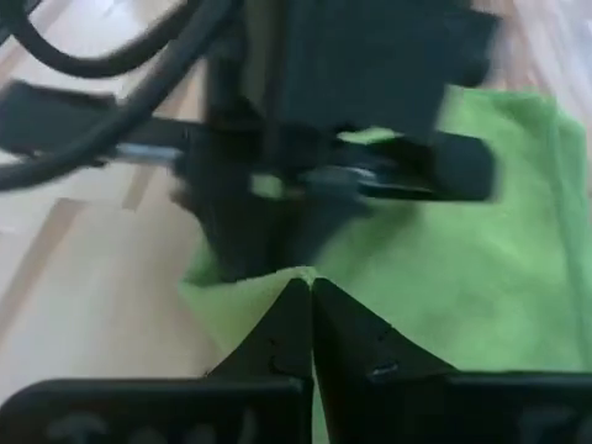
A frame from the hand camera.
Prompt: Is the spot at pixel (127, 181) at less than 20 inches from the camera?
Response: yes

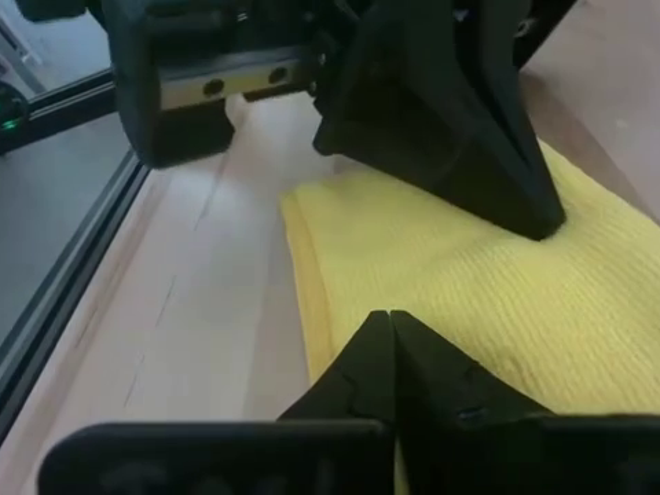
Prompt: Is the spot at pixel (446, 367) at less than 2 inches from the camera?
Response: no

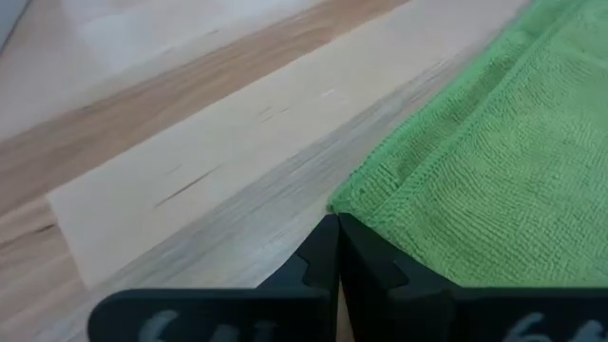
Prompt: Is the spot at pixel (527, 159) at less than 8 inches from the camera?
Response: yes

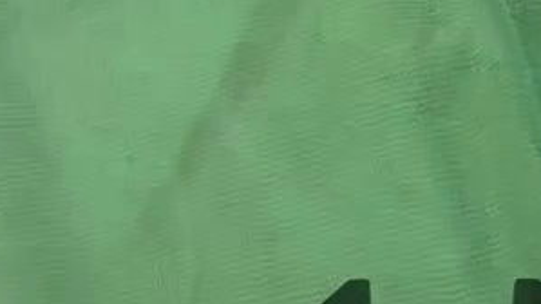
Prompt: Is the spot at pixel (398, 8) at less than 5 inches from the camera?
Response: no

